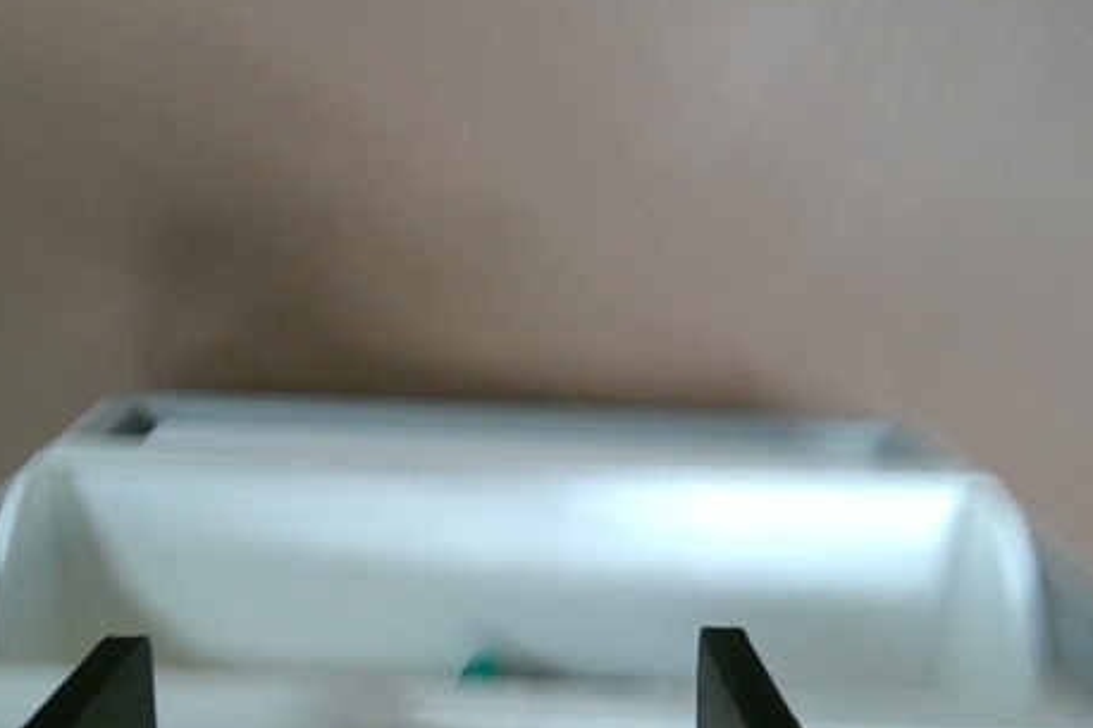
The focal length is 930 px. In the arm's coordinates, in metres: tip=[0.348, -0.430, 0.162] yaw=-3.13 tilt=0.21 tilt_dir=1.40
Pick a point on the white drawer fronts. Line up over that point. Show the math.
White drawer fronts: pixel (507, 557)
Where the gripper would land: (478, 338)
Error right in the picture: about 0.012 m
Error up in the picture: about -0.031 m
Picture right, in the arm's axes = (cos(yaw), sin(yaw)) = (cos(-3.13), sin(-3.13)) = (-1.000, -0.012)
Picture up, in the arm's axes = (-sin(yaw), cos(yaw)) = (0.012, -1.000)
Move = error right * picture right + error up * picture up = 0.012 * (-1.000, -0.012) + (-0.031) * (0.012, -1.000) = (-0.012, 0.031) m
Target = tip + move = (0.348, -0.430) + (-0.012, 0.031) = (0.336, -0.399) m
Distance to move = sqrt((-0.012)^2 + 0.031^2) = 0.033 m
Already lined up (within 0.02 m)? 0.033 >= 0.02, so no
